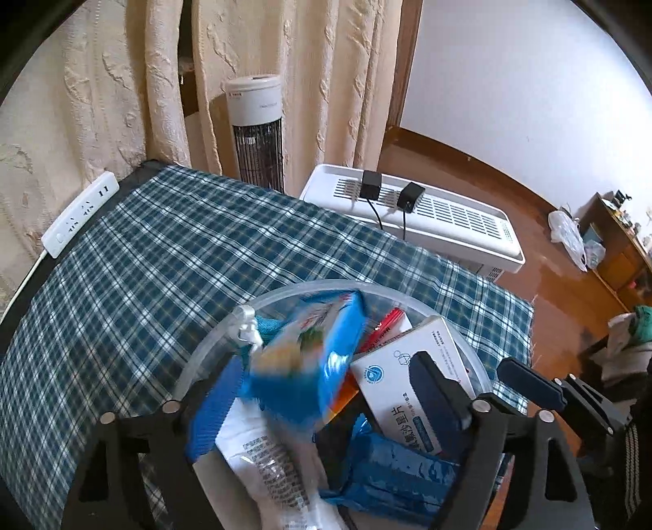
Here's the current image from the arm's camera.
Find the distance between the point at 437,453 and the camera.
=> 0.118 metres
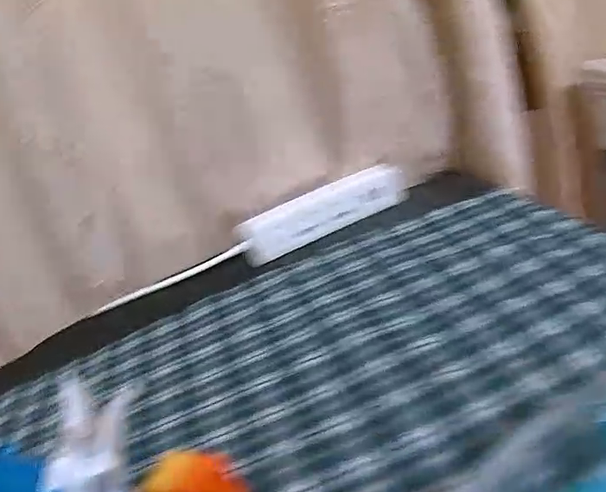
Find the distance between the point at 311,77 and the camera.
=> 0.566 metres
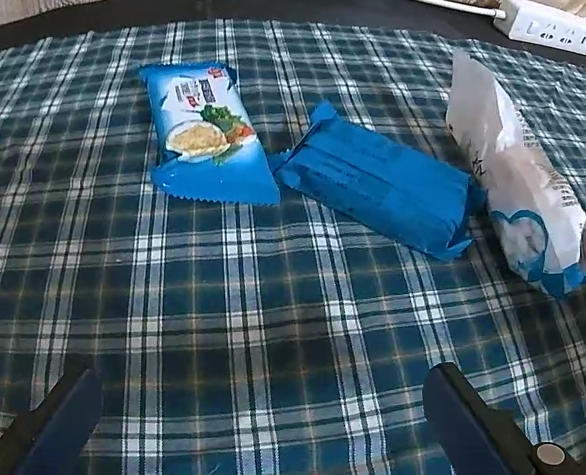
Find the distance between the point at 99,134 and the camera.
=> 0.209 metres
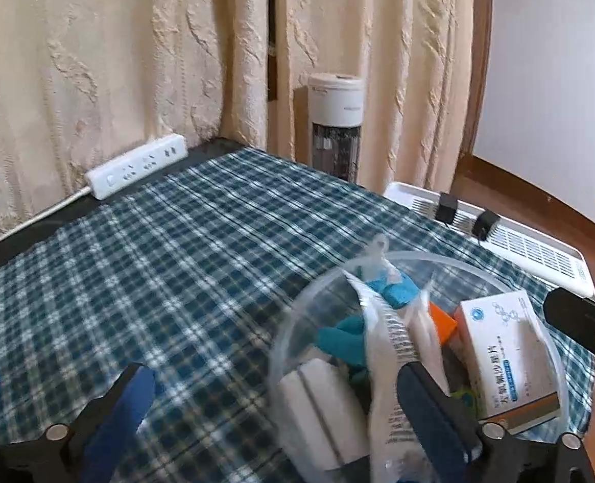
Find the distance between the point at 444,260 and the camera.
=> 0.263 metres
